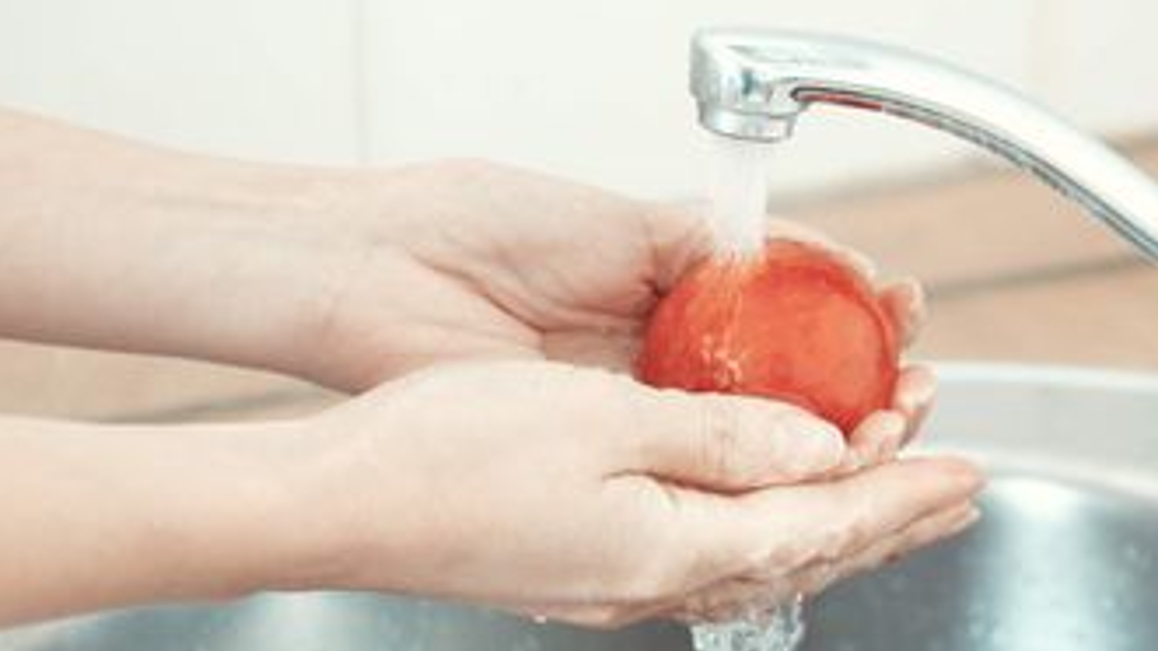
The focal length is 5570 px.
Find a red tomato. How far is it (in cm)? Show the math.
Pixel: (778, 334)
Opposite edges: (652, 316), (897, 348)
Apparent span = sqrt((897 - 652)^2 + (348 - 316)^2) = 247 px
Actual span ≈ 6.0 cm
Depth = focal length * actual span / apparent span = 5570 * 6.0 / 247 = 135.3 cm
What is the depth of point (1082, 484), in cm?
153.4
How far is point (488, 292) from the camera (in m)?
1.463
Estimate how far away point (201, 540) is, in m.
1.238
